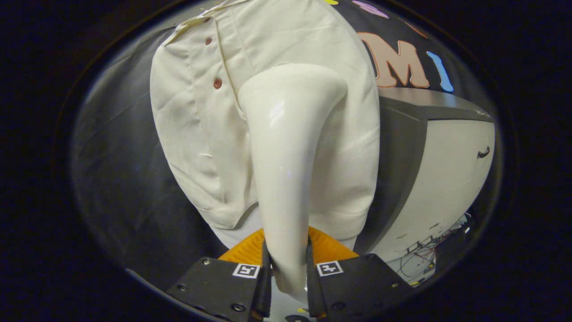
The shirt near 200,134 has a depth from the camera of 179 mm.
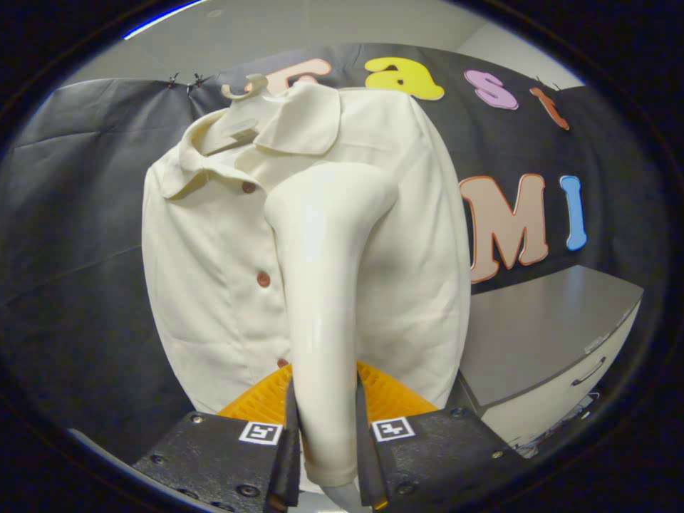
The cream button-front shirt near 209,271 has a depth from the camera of 217 mm.
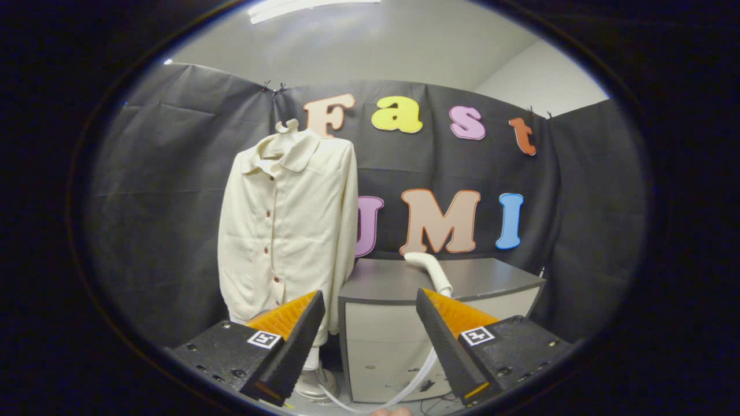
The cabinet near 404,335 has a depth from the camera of 346 mm.
